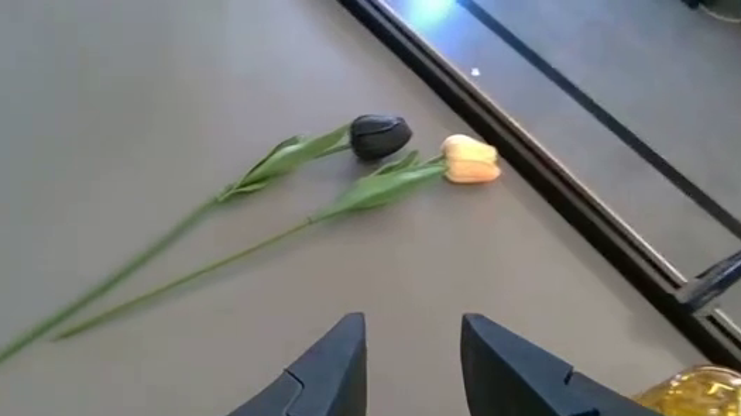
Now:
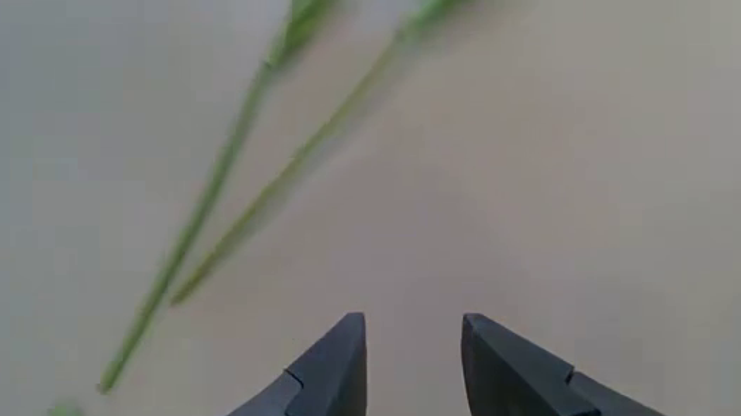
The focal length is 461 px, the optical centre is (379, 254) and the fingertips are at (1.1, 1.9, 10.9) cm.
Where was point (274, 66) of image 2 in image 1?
[220, 202]
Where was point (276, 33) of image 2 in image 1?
[231, 184]
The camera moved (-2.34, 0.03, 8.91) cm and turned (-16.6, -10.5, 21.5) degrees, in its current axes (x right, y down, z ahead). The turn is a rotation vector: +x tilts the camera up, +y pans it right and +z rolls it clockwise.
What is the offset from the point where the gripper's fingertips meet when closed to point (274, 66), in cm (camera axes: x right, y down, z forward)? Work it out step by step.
Same point in image 1: (220, 202)
Lens distortion: small
Corrected for the turn = (220, 202) rotated by (16.6, 10.5, -21.5) degrees = (269, 116)
Shift in y = 116 - 66 = 50 px
Pixels from centre = 116 - 254 = -138 px
Depth = (focal length × move down - pixels from centre × move ahead) / shift = (461 × 0.03 - (-138) × 8.91) / 50 = (13.83 - (-1229.58)) / 50 = 1243.41 / 50 = 24.9 cm
Right of the camera = (x - centre x) × depth / focal length = (274 - 379) × 24.9 / 461 = -5.7 cm
Down from the camera = (y - centre y) × depth / focal length = (66 - 254) × 24.9 / 461 = -10.2 cm
From the fingertips = (right, down, depth) - fingertips = (-5.7, -10.2, 24.9) - (1.1, 1.9, 10.9) = (-6.8, -12.1, 14.0) cm
Would the fingertips close on that exact spot? no
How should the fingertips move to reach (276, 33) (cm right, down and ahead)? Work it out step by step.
Same point in image 1: (231, 184)
Lens distortion: small
Corrected for the turn = (231, 184) rotated by (16.6, 10.5, -21.5) degrees = (271, 94)
Shift in y = 94 - 33 = 61 px
Pixels from centre = 94 - 254 = -160 px
Depth = (focal length × move down - pixels from centre × move ahead) / shift = (461 × 0.03 - (-160) × 8.91) / 61 = (13.83 - (-1425.6)) / 61 = 1439.43 / 61 = 23.6 cm
Right of the camera = (x - centre x) × depth / focal length = (276 - 379) × 23.6 / 461 = -5.3 cm
Down from the camera = (y - centre y) × depth / focal length = (33 - 254) × 23.6 / 461 = -11.3 cm
From the fingertips = (right, down, depth) - fingertips = (-5.3, -11.3, 23.6) - (1.1, 1.9, 10.9) = (-6.4, -13.2, 12.7) cm
Would the fingertips close on that exact spot? no
